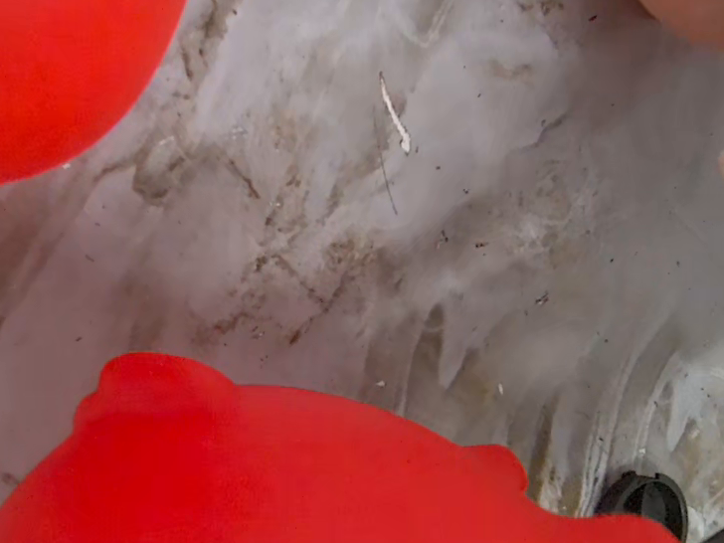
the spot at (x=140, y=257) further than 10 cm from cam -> Yes.
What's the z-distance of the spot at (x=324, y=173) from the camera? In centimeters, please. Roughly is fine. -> It's about 17 cm away.
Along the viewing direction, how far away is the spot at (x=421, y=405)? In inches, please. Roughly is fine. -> I'd estimate 7 in.
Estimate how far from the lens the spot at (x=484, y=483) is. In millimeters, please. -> Around 88 mm.
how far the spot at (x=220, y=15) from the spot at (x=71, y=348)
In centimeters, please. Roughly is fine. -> It's about 8 cm.
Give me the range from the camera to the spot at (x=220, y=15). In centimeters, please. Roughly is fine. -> Close to 16 cm.
